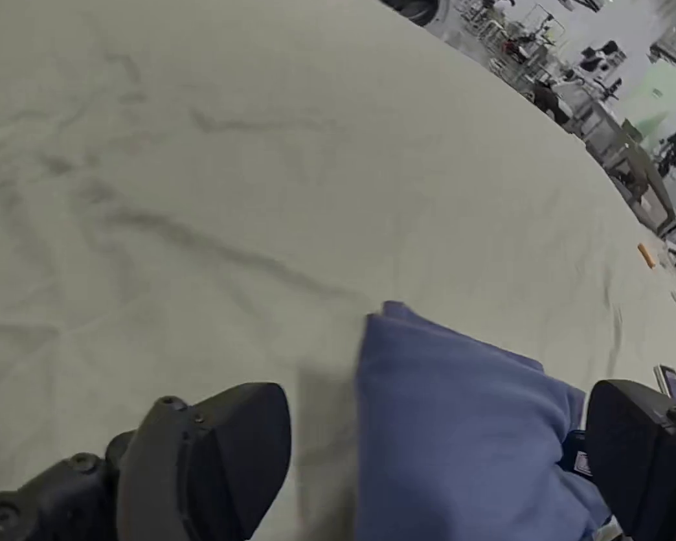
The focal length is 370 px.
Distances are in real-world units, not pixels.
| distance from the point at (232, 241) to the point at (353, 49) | 42.9 centimetres. |
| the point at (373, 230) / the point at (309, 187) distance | 6.1 centimetres. |
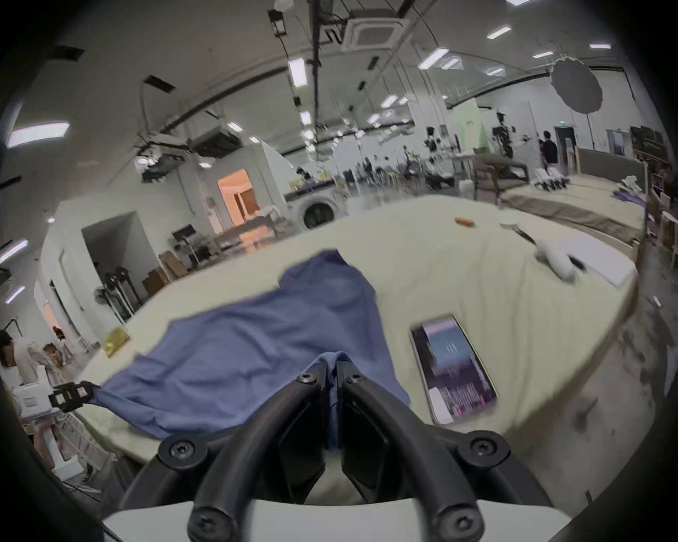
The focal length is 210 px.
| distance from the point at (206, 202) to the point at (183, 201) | 87.1 centimetres. |
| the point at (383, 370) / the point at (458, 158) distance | 568.9 centimetres. |
